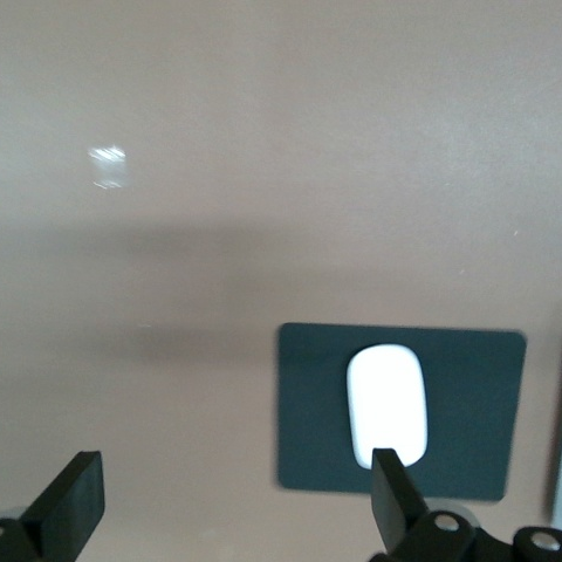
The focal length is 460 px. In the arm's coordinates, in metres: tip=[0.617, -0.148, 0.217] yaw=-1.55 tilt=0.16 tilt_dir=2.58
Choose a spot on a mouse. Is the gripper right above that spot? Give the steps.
Mouse: pixel (385, 375)
Spot straight below the gripper: (280, 299)
Error right in the image ≈ 0.089 m
Error up in the image ≈ -0.063 m
Image right, in the arm's axes = (cos(yaw), sin(yaw)) = (cos(-1.55), sin(-1.55)) = (0.021, -1.000)
Image up, in the arm's axes = (-sin(yaw), cos(yaw)) = (1.000, 0.021)
Move = error right * image right + error up * image up = 0.089 * (0.021, -1.000) + (-0.063) * (1.000, 0.021) = (-0.061, -0.090) m
Goal = tip + move = (0.617, -0.148) + (-0.061, -0.090) = (0.556, -0.238) m
Length of the move = sqrt((-0.061)^2 + (-0.090)^2) = 0.109 m
Lined up (within 0.02 m)? 0.109 >= 0.02, so no
